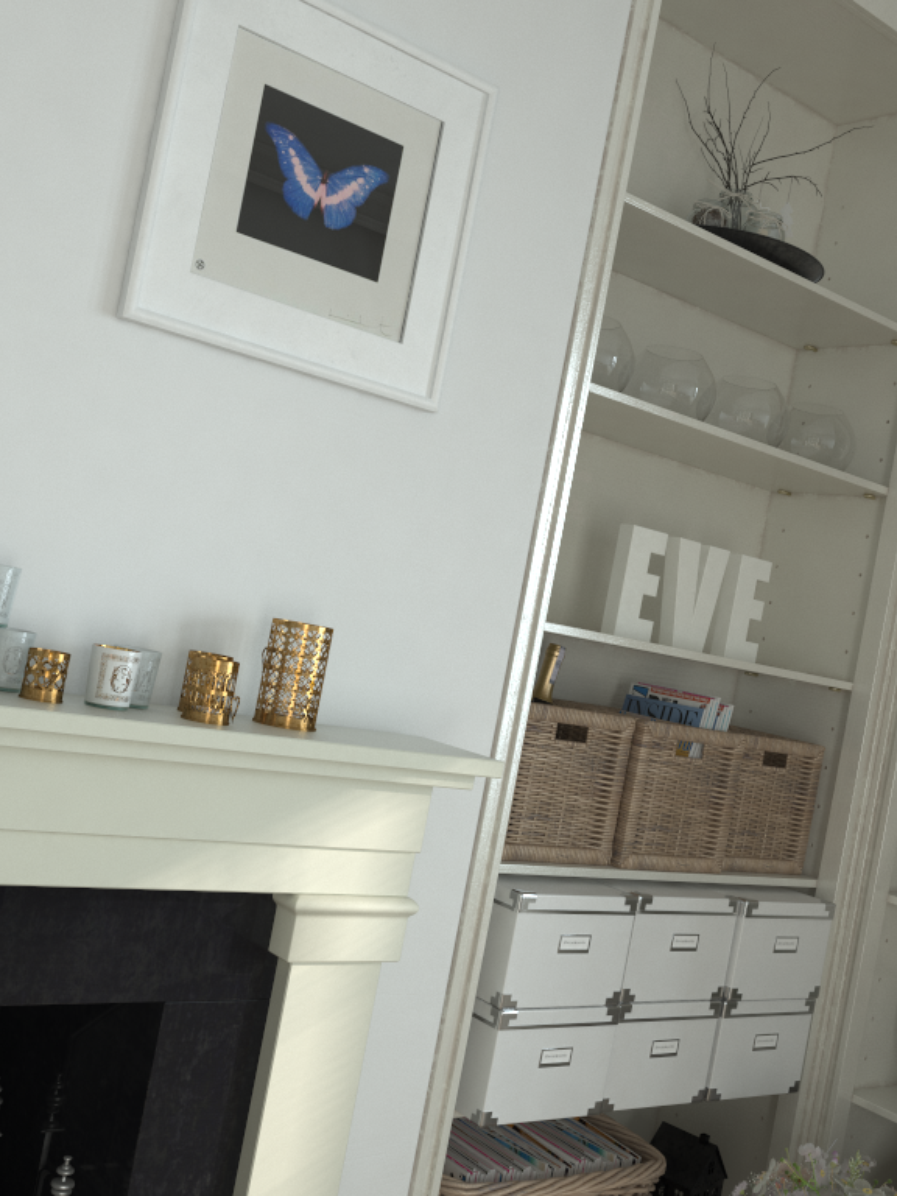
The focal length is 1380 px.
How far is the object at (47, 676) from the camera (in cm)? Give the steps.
Edges: (49, 649), (39, 701)
True size ≈ 6.2 cm
Size in the image = √((49 - 39)² + (701 - 649)²) = 53 px
Depth = focal length × true size / size in the image = 1380 × 6.2 / 53 = 161.4 cm
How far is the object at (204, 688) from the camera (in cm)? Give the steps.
Edges: (218, 653), (204, 722)
True size ≈ 8.7 cm
Size in the image = √((218 - 204)² + (722 - 653)²) = 70 px
Depth = focal length × true size / size in the image = 1380 × 8.7 / 70 = 171.5 cm
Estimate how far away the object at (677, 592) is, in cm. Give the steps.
Edges: (610, 576), (764, 608)
True size ≈ 30.3 cm
Size in the image = √((764 - 610)² + (608 - 576)²) = 157 px
Depth = focal length × true size / size in the image = 1380 × 30.3 / 157 = 266.3 cm
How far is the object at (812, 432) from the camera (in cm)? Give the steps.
Edges: (784, 420), (854, 445)
True size ≈ 15.6 cm
Size in the image = √((854 - 784)² + (445 - 420)²) = 74 px
Depth = focal length × true size / size in the image = 1380 × 15.6 / 74 = 290.9 cm
